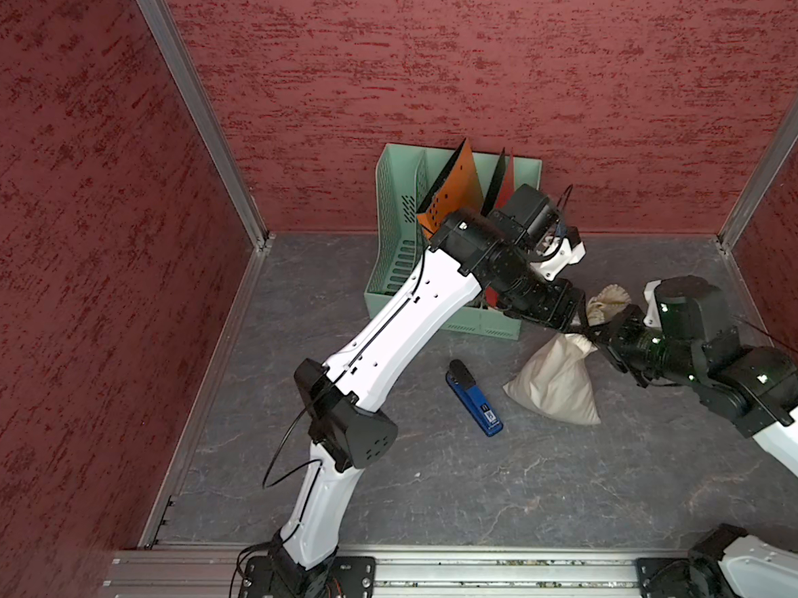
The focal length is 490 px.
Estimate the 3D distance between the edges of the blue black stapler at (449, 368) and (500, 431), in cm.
15.3
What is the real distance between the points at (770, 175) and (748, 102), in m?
0.200
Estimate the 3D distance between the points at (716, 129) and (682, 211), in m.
0.227
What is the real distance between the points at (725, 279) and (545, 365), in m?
0.628
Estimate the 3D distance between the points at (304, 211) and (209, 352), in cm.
39.1
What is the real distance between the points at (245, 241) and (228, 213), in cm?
10.5
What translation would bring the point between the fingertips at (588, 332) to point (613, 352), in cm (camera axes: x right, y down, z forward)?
0.8, 1.4, -10.1
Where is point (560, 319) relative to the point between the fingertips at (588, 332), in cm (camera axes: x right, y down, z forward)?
-5.7, -2.6, -8.2
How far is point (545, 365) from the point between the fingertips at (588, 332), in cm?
10.8
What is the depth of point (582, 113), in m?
1.005
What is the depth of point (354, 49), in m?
0.901
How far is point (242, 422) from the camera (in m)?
0.918
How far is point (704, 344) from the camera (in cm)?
51.1
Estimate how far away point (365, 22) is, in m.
0.865
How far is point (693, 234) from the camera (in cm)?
124.5
